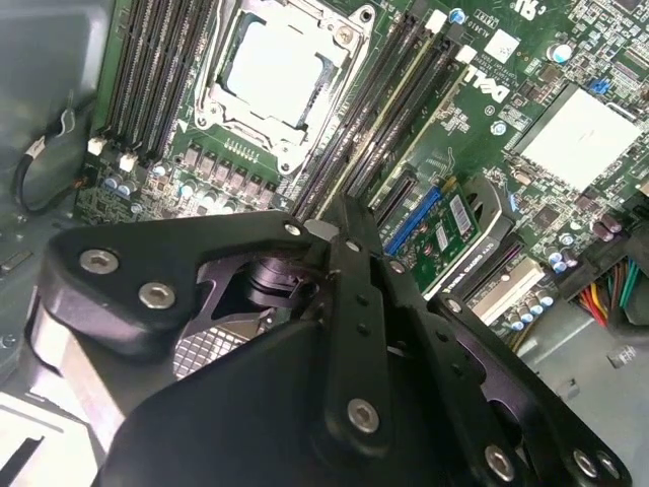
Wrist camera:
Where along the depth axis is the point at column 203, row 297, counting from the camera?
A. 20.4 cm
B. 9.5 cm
B
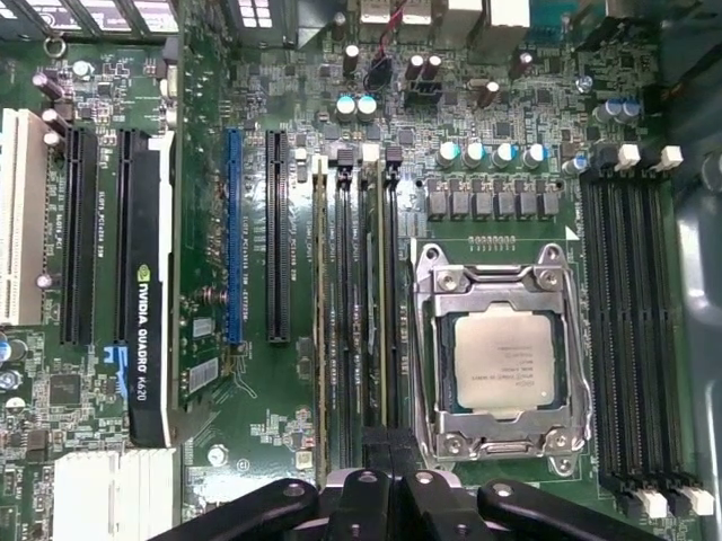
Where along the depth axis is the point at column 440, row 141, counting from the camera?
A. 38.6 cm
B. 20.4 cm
B
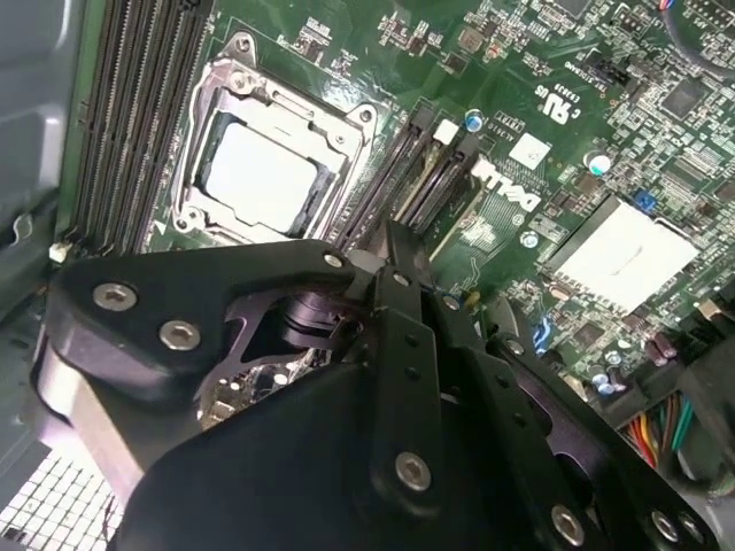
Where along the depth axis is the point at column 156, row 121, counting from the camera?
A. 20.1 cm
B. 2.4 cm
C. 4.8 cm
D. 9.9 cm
A
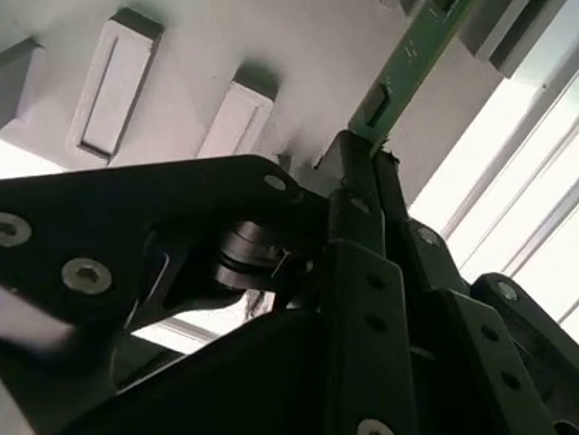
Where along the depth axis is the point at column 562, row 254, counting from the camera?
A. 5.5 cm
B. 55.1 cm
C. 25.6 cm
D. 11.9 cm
C
